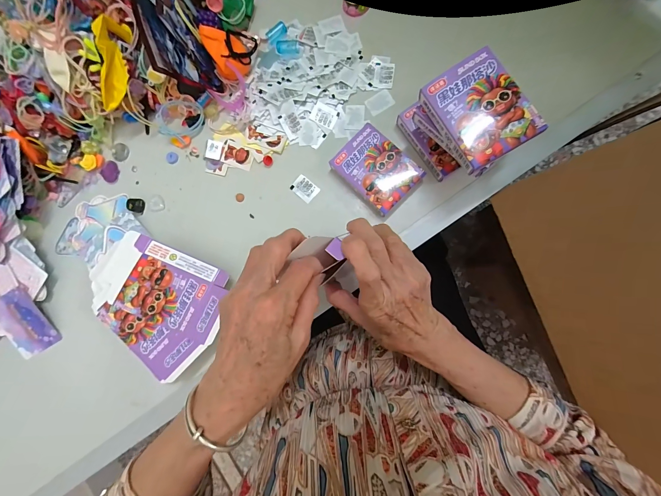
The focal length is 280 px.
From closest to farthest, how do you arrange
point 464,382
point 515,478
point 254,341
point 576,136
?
point 254,341 < point 515,478 < point 464,382 < point 576,136

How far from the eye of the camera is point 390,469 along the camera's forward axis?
0.693ft

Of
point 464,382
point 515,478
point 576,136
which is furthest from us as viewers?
point 576,136

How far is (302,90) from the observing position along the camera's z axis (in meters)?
0.354

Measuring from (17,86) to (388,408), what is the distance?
0.576 m

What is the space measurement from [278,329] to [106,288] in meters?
0.267

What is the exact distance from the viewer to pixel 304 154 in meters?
0.364

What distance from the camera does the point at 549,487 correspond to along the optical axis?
0.200 metres

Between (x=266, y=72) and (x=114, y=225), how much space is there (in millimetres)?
284

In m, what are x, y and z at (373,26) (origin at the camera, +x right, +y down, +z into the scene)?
(0.056, -0.289, 0.372)

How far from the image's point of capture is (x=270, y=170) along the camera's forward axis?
369mm

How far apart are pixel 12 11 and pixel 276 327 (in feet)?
1.597

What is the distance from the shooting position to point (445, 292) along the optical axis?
0.546m

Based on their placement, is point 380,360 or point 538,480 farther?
point 380,360

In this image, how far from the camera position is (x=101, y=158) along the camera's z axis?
15.72 inches

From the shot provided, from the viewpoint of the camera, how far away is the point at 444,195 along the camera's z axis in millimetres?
340

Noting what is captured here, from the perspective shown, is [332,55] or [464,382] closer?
[464,382]

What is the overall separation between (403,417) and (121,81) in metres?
0.480

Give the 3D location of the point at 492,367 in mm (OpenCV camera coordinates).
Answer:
(162, 119, 283)

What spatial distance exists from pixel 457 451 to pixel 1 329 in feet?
1.901

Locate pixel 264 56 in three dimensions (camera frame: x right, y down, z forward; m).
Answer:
(-0.087, -0.254, 0.377)

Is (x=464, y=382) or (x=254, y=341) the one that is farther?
(x=464, y=382)

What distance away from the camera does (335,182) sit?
1.172 feet
